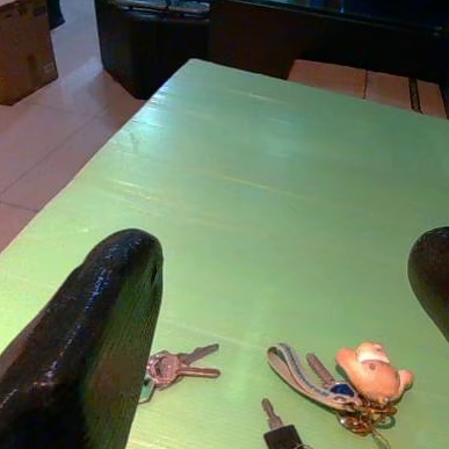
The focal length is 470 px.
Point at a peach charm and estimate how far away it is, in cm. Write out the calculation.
Position in the image: (371, 374)
Edges: (355, 389), (387, 355)
Size in the image = √((387 - 355)² + (389 - 355)²) = 47 px
Actual size ≈ 3.0 cm
Depth = focal length × actual size / size in the image = 470 × 3.0 / 47 = 30.0 cm
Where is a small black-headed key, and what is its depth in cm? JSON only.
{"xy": [285, 440], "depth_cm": 26.2}
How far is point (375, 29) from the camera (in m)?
0.916
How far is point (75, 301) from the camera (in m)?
0.069
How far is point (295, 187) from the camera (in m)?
0.458
